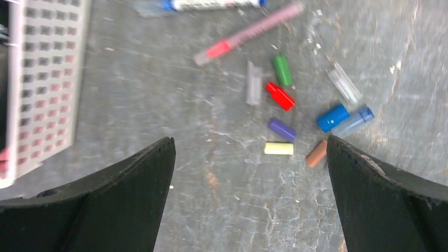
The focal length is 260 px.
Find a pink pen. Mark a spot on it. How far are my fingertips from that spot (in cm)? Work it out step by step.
Where the fingertips would meet: at (249, 141), depth ≈ 14.9 cm
Pink pen: at (247, 35), depth ≈ 25.5 cm
Forward = object depth - fingertip depth = 25.5 - 14.9 = 10.6 cm
Right of the fingertips ≈ -0.4 cm
Down from the fingertips ≈ -9.1 cm
Total distance = sqrt(forward^2 + right^2 + down^2) = sqrt(10.6^2 + (-0.4)^2 + (-9.1)^2) = 14.0 cm
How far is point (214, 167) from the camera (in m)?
0.307
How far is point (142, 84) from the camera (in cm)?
29.5
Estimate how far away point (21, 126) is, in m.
0.244
